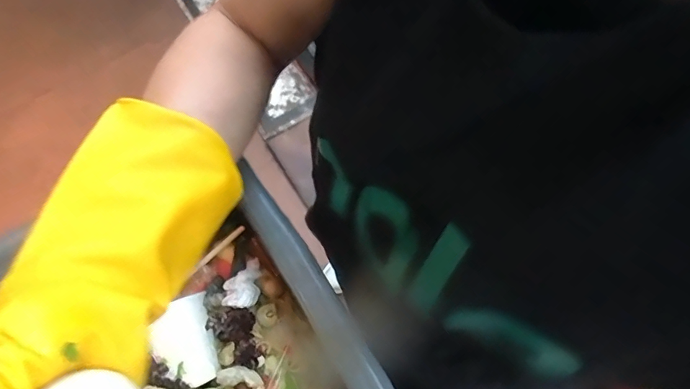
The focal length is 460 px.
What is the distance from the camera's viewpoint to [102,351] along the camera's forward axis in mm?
201

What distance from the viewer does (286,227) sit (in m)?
0.355

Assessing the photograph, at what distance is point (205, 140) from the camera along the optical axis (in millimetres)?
275

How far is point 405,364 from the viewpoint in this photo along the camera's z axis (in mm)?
491

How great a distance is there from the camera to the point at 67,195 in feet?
0.760

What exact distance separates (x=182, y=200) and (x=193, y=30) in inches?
5.10

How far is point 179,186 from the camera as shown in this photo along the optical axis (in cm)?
25.5

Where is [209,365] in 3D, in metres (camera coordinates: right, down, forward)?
(-0.122, 0.154, 0.412)

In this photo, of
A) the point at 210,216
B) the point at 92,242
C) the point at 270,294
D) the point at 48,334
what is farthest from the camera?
the point at 270,294

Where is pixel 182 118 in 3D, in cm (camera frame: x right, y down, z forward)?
(-9.8, -4.5, 27.5)

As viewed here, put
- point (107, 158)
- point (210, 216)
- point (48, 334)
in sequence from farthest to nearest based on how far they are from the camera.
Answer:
point (210, 216)
point (107, 158)
point (48, 334)

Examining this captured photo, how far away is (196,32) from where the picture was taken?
309 mm

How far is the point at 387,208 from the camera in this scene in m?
0.271

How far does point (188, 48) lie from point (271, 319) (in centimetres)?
27.2

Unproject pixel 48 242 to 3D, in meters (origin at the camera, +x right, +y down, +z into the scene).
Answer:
(-0.140, 0.022, 0.215)

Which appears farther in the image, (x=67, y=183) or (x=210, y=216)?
(x=210, y=216)

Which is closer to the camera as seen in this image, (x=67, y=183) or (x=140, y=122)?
(x=67, y=183)

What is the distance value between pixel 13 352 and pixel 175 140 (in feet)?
0.445

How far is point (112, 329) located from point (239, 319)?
23.8 centimetres

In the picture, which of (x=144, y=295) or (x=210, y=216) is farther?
(x=210, y=216)

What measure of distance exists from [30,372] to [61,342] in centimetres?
1.5

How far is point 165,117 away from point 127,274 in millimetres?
98

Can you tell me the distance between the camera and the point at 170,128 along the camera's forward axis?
27.0cm
